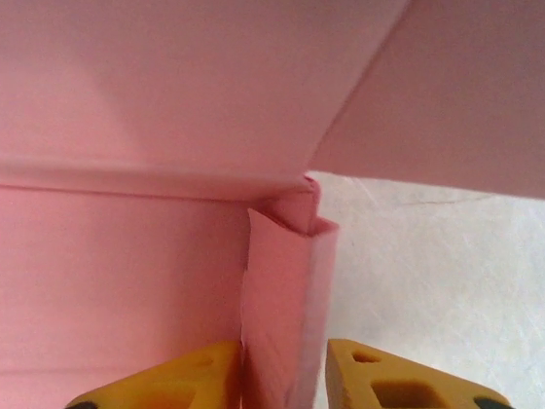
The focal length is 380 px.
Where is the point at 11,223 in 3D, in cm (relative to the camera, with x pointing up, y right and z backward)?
(-0.4, -5.7, -8.3)

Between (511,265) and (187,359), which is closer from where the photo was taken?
(187,359)

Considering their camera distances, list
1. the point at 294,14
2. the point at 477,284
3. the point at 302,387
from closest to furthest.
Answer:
the point at 302,387 → the point at 294,14 → the point at 477,284

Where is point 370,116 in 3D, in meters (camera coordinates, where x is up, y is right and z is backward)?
(0.022, 0.024, -0.094)

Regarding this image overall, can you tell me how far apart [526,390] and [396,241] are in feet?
0.242

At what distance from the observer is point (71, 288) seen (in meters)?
0.087

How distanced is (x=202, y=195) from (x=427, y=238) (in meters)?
0.063

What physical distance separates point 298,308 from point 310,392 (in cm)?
1.5

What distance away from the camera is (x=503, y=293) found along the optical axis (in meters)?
0.114

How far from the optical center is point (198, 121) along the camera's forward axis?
0.085 meters

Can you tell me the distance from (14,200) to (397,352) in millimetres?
105

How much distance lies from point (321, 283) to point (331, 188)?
0.133ft

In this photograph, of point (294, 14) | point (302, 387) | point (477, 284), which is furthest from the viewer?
point (477, 284)

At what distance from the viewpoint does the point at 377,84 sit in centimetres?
9.3

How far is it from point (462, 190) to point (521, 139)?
2.1cm

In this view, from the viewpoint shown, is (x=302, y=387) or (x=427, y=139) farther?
(x=427, y=139)

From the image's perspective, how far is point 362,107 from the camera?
0.093m

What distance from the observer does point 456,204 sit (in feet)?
0.349

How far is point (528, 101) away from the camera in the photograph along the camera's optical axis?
10.3 cm

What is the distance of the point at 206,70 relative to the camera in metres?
0.084

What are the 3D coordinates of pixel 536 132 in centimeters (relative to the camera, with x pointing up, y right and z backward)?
(2.0, 7.4, -10.6)

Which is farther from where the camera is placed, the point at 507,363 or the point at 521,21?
the point at 507,363

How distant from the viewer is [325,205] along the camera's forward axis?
98 mm
